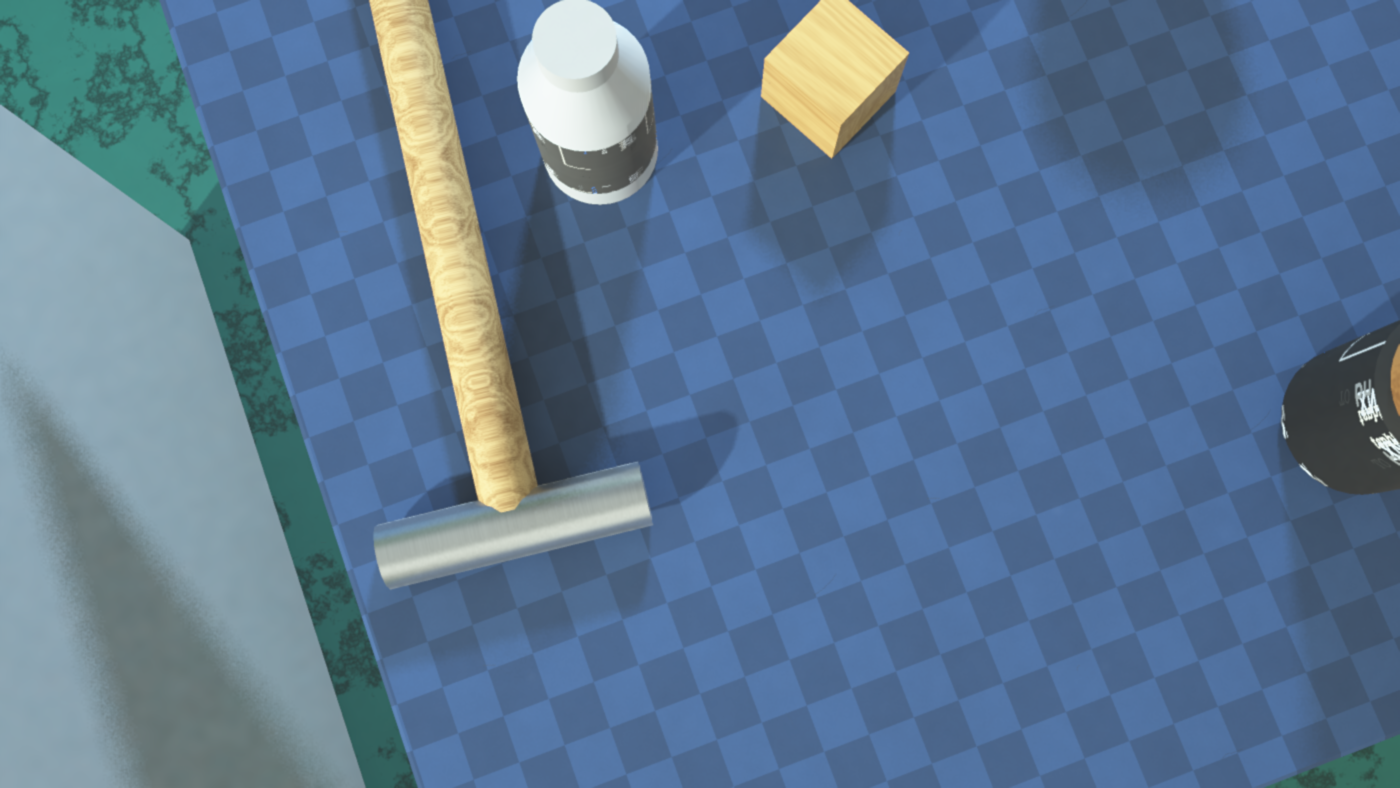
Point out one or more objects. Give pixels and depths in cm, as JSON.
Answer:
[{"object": "block", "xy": [832, 73], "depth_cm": 56.2}]

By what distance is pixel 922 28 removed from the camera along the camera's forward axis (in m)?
0.609

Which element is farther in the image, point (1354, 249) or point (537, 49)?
point (1354, 249)

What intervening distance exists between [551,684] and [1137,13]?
1.272 ft

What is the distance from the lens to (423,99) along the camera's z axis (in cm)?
57.9

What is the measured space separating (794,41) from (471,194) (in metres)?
0.150

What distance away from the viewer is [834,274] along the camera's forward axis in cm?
59.2

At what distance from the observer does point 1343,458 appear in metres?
0.534

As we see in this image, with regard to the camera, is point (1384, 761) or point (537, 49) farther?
point (1384, 761)

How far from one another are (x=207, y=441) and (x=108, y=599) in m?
0.324

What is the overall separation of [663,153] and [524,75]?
0.100 meters

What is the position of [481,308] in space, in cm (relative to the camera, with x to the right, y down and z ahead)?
(-9.0, -3.5, 56.7)

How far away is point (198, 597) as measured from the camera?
101.5 centimetres

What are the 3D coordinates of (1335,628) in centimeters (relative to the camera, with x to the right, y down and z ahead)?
(26.2, 9.7, 56.7)

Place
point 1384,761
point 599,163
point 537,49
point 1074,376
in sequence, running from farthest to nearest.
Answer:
point 1384,761 > point 1074,376 > point 599,163 > point 537,49

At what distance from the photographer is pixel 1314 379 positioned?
0.549 m

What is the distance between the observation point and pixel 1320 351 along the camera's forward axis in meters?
0.585

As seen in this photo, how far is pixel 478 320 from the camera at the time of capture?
0.565 metres
